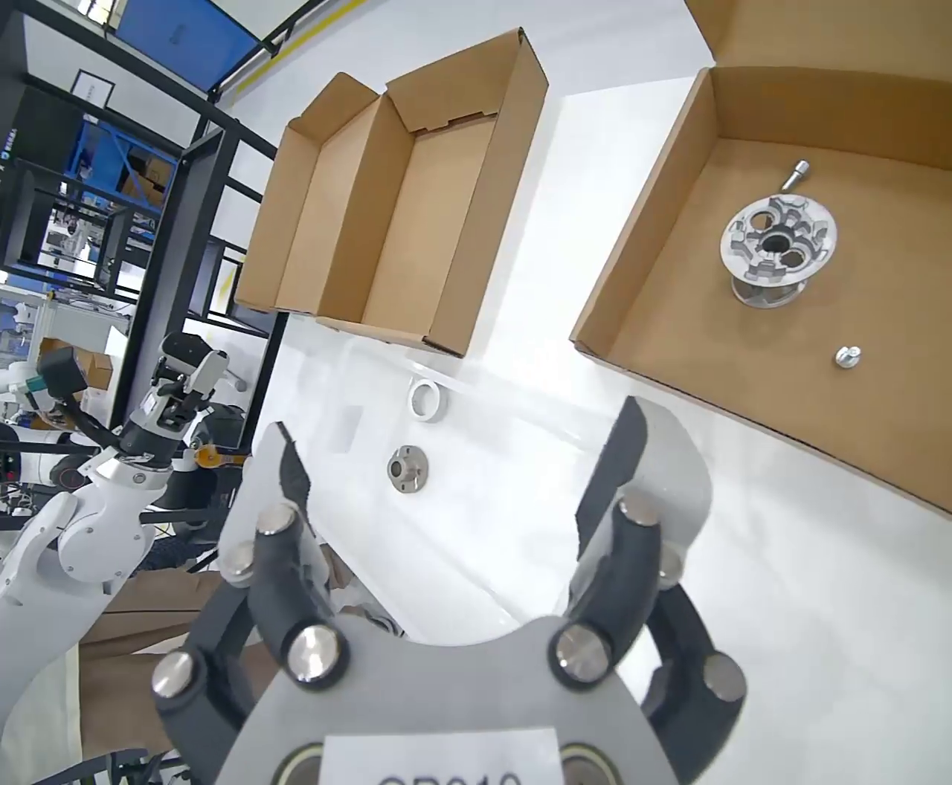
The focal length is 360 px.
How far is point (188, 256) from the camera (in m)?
0.62
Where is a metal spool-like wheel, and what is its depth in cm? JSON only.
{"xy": [779, 244], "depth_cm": 20.0}
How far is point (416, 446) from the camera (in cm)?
42.2
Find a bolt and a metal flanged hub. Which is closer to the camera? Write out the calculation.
Bolt: at (794, 174), depth ≈ 23.2 cm
Metal flanged hub: at (408, 467), depth ≈ 40.2 cm
Compare the depths: 23.2 < 40.2
Answer: bolt
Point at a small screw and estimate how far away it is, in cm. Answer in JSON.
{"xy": [846, 357], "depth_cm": 20.8}
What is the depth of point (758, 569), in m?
0.23
